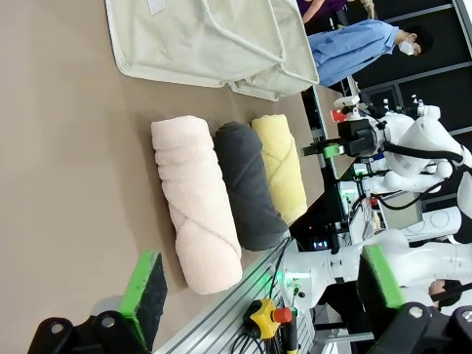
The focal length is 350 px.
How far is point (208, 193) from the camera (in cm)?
40.8
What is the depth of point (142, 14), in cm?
38.3
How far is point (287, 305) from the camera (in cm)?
99.4
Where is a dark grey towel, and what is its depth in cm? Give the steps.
Location: (260, 226)
Opposite edges: (229, 122), (267, 247)
Apparent size = √((267 - 229)² + (247 - 122)²) = 131 px
Actual size ≈ 20.6 cm
Depth = focal length · actual size / apparent size = 350 · 20.6 / 131 = 55.0 cm
